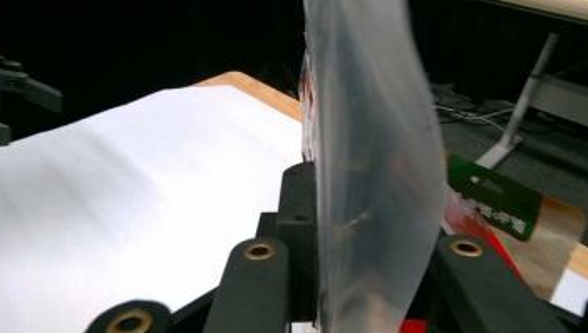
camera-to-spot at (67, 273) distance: 39.6 cm
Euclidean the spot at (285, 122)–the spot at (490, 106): 177.9 cm
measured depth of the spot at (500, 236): 27.0 cm
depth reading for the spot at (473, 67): 198.9 cm
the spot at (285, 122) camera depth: 62.9 cm
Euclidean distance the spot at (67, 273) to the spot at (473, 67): 213.0 cm
